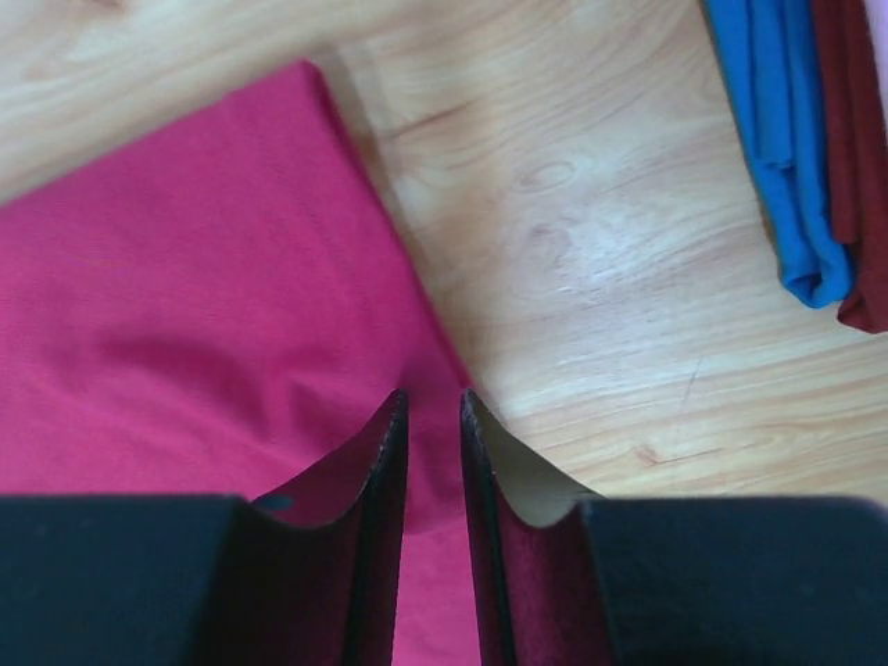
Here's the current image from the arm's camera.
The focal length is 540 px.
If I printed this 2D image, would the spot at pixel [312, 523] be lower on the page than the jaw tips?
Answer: Yes.
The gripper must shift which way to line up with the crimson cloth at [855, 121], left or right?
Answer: From what I can see, right.
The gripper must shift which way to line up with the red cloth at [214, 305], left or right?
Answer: From what I can see, left.
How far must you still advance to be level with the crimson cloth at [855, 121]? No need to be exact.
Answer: About 2 centimeters along the axis.
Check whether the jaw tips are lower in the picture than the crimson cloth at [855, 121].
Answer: Yes.
